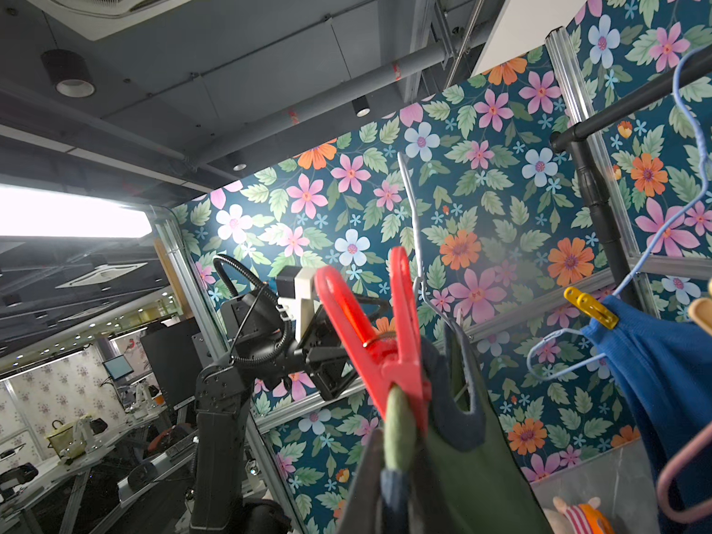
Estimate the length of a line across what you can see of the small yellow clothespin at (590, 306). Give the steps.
Physical size: about 5.6 cm
Opposite edges: (566, 288), (615, 325)
Apparent size = sqrt((615 - 566)^2 + (325 - 288)^2) = 61 px
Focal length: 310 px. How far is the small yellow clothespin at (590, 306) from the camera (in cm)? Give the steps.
Distance = focal length * physical size / apparent size = 310 * 5.6 / 61 = 28.5 cm
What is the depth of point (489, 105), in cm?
74.0
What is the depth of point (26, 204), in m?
0.441
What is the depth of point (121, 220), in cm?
58.4
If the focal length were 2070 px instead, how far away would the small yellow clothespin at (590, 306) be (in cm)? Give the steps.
Distance = focal length * physical size / apparent size = 2070 * 5.6 / 61 = 190.0 cm
